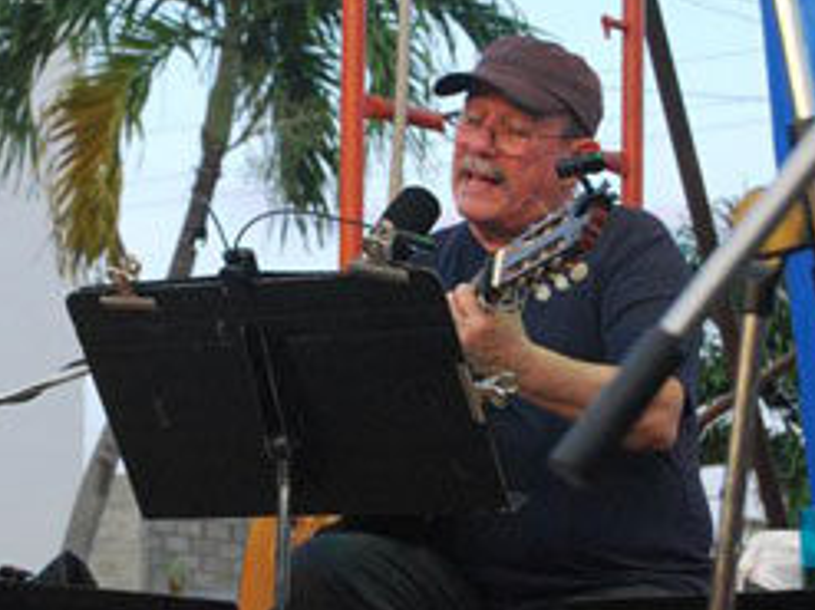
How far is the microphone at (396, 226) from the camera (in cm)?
502.3
